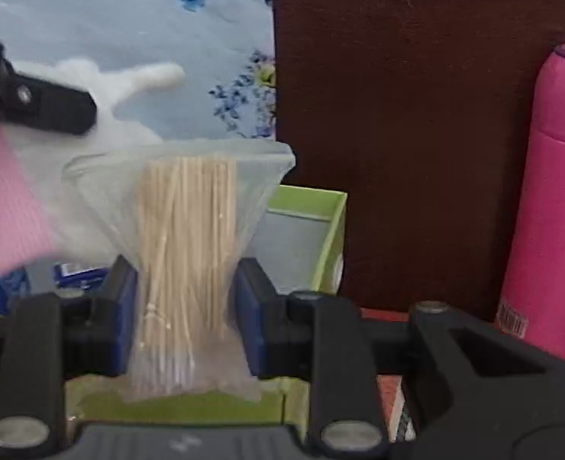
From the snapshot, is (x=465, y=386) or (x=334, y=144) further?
(x=334, y=144)

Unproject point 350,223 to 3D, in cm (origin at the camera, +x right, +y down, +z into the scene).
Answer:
(4.5, -0.4, 37.3)

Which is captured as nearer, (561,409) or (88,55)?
(561,409)

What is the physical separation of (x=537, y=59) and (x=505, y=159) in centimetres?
6.4

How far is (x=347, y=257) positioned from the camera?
1.269 feet

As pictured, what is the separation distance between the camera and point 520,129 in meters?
0.319

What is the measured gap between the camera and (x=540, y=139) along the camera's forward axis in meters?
0.285

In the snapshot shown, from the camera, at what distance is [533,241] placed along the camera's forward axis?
0.305 metres

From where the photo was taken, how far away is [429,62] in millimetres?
309

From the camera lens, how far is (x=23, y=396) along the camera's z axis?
64 millimetres

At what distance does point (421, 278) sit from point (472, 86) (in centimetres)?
13.6

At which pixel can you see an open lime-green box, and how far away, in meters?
[309,221], 0.357 meters

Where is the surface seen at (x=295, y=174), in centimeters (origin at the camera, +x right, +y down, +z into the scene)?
(0.8, -3.5, 36.1)

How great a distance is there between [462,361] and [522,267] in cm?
26.5

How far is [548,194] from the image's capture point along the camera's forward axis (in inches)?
11.32

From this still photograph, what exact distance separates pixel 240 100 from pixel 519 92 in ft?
0.562

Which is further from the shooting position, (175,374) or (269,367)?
(175,374)

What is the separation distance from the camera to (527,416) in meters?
0.064
